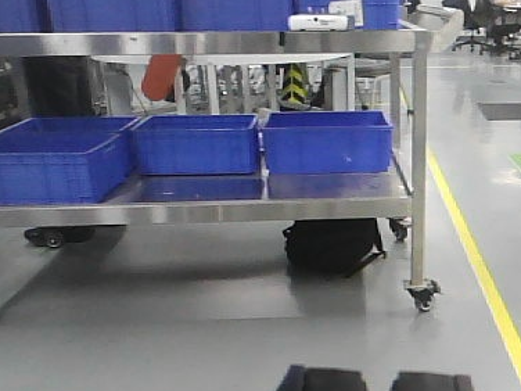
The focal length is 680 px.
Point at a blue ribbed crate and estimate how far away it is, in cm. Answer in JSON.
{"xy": [316, 142], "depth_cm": 230.3}
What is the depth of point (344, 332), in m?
2.041
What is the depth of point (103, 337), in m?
2.019
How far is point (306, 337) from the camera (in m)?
2.014
